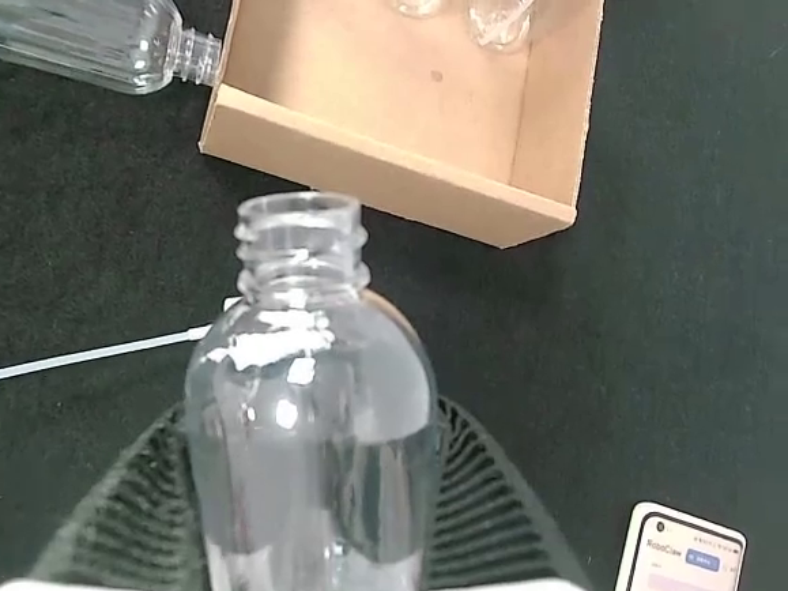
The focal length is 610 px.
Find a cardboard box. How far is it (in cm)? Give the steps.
Position in the image: (380, 172)
Edge pixels: (219, 82), (588, 128)
Size in pixels = sqrt((588 - 219)**2 + (128 - 82)**2) = 372 px
Actual size ~ 15.3 cm
Depth = focal length * actual size / size in pixels = 610 * 15.3 / 372 = 25.1 cm
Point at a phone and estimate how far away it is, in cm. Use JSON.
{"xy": [678, 579], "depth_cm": 31.3}
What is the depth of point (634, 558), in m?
0.31
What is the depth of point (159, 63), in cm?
24.3
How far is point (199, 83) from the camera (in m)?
0.25
